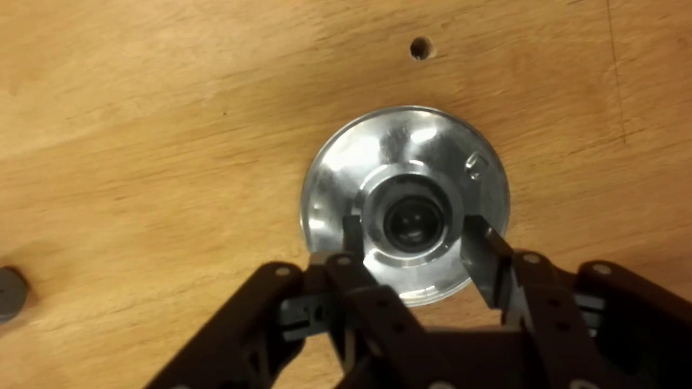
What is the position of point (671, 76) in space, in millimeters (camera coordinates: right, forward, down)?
(142, 175, -53)

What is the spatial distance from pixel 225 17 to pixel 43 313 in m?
0.177

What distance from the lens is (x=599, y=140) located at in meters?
0.182

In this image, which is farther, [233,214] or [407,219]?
[233,214]

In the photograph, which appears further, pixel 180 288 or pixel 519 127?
pixel 180 288

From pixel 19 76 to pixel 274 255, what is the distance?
139 millimetres

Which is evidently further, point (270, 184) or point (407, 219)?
point (270, 184)

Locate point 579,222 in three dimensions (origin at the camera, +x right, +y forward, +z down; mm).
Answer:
(112, 192, 12)

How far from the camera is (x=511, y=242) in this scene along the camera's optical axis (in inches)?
7.65

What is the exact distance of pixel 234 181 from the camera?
187 mm

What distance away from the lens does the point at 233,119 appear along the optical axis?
18.0 centimetres

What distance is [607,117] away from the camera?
179mm

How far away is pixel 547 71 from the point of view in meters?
0.174

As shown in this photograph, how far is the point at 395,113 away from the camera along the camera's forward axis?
0.554ft

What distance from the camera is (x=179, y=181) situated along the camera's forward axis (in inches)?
7.39

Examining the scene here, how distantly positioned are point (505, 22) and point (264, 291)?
0.485 ft

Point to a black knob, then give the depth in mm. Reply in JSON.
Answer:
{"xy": [413, 223], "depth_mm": 162}

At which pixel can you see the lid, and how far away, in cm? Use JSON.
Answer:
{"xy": [352, 156], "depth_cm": 17.1}

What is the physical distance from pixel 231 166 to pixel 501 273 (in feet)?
0.410
